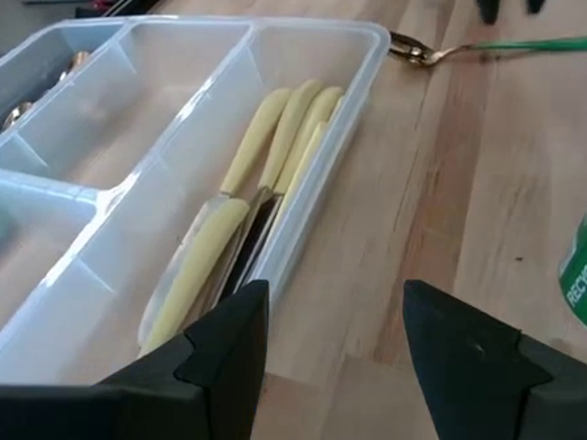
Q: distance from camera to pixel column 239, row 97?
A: 32.9 centimeters
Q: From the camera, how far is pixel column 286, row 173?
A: 28.5 centimeters
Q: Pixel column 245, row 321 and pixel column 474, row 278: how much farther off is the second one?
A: 14.2 centimeters
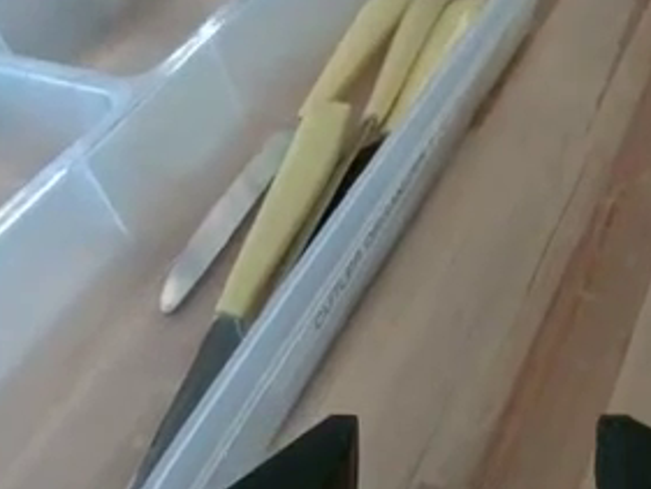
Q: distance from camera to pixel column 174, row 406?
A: 24.1 centimeters
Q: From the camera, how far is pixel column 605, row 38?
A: 35.4 centimeters
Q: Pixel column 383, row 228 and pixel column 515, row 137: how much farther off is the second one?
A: 7.6 centimeters
